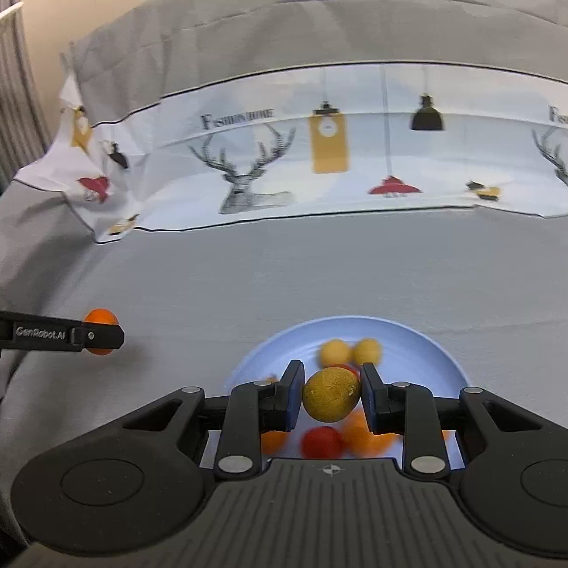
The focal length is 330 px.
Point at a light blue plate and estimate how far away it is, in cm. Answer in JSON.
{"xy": [412, 358], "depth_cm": 27.1}
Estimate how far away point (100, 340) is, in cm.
18.3
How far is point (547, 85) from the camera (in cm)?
40.3
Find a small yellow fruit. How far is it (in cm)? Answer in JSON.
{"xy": [334, 351], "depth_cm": 27.2}
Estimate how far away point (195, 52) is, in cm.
42.3
